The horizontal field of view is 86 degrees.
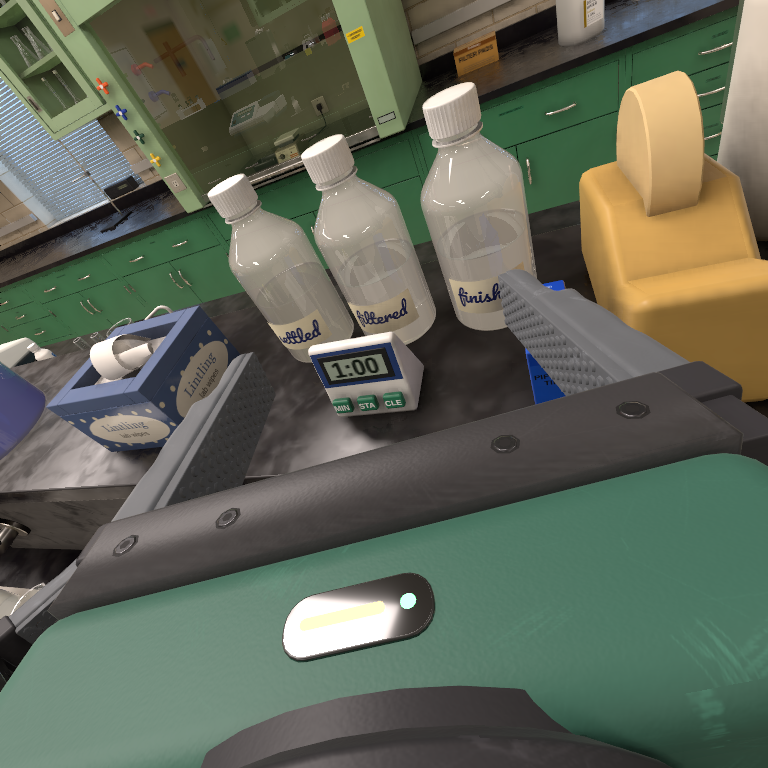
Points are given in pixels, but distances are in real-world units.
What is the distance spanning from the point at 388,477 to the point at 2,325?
4.652 metres

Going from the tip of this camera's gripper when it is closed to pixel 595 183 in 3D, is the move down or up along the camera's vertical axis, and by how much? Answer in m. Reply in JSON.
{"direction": "up", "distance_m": 0.113}

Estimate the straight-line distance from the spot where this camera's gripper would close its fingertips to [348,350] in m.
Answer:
0.104

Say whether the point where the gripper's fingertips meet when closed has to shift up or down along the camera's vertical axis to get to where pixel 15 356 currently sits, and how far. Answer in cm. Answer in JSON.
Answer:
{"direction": "up", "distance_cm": 6.8}

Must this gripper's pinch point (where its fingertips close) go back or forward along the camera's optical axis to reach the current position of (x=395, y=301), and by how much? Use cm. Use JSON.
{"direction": "forward", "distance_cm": 14.0}

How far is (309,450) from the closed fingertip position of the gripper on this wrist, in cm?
16.2

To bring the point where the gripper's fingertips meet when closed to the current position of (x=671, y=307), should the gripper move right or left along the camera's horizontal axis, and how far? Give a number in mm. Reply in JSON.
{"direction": "right", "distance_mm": 131}

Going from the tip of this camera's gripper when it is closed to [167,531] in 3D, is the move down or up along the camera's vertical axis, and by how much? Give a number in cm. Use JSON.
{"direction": "down", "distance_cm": 4.8}

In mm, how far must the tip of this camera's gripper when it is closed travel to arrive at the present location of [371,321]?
160

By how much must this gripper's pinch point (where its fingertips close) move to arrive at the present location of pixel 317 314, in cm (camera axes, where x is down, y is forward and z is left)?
(-4.0, 17.3, 5.6)

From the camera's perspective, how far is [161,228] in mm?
2470

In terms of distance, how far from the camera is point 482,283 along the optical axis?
296 mm

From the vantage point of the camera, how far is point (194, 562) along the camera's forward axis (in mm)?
67

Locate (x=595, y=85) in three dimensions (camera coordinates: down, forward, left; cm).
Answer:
(-119.7, 164.6, -84.8)

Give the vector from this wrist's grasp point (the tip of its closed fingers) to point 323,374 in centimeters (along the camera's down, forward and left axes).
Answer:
(1.4, 12.1, 4.3)

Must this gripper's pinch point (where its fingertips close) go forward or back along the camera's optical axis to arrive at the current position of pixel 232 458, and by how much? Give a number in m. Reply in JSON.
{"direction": "back", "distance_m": 0.044}

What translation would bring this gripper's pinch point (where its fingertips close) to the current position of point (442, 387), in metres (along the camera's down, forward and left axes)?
(0.023, 0.126, -0.046)

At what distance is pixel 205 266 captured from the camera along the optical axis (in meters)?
2.632

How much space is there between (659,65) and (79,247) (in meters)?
3.363

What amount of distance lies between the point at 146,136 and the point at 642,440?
2.539 metres
